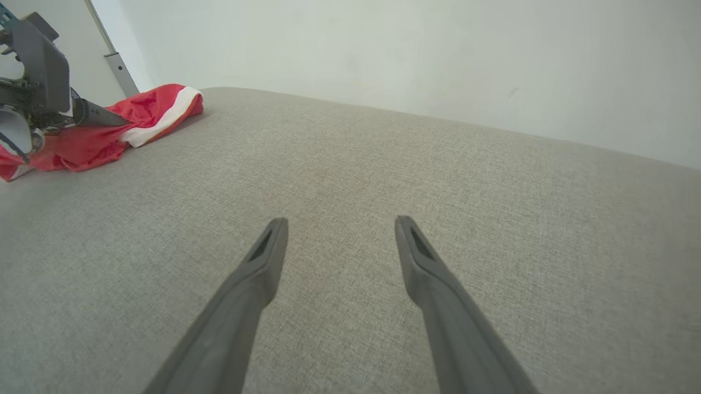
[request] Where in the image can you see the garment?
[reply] 104,142
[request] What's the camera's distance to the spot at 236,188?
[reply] 23.0 centimetres
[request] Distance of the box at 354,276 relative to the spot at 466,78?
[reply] I can't see the box here.
